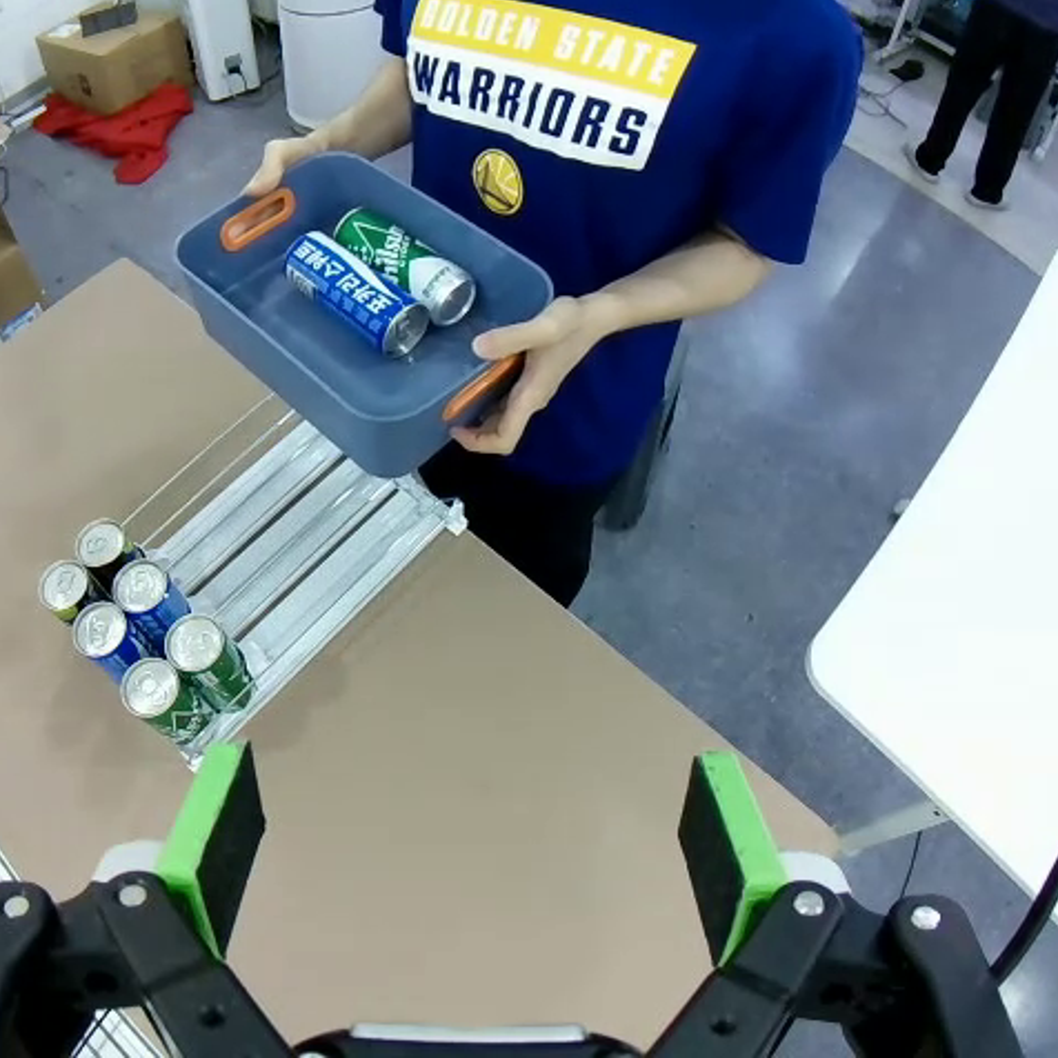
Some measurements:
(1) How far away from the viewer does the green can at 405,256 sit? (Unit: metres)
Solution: About 0.640 metres from the camera.
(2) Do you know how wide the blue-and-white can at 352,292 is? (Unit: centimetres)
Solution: Something like 4.9 centimetres.
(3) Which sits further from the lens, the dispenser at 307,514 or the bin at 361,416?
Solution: It's the dispenser.
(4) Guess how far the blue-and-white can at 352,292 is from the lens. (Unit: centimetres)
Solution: The depth is 62.0 centimetres.
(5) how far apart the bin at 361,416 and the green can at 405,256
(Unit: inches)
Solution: Around 7.6 inches.
